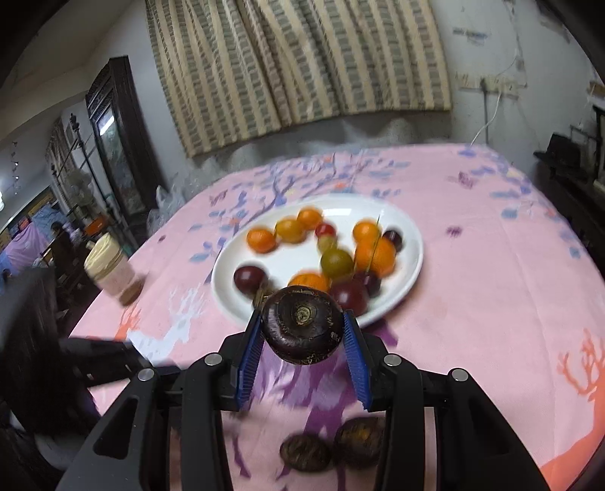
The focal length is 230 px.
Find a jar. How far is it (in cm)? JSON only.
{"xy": [108, 266], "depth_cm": 29.5}
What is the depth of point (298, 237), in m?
0.325
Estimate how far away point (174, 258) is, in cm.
41.2
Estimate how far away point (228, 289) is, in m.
0.272
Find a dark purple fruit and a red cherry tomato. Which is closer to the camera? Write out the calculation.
Dark purple fruit: pixel (303, 323), depth ≈ 10.9 cm
Red cherry tomato: pixel (324, 229), depth ≈ 30.4 cm
Depths: 10.9 < 30.4
Answer: dark purple fruit
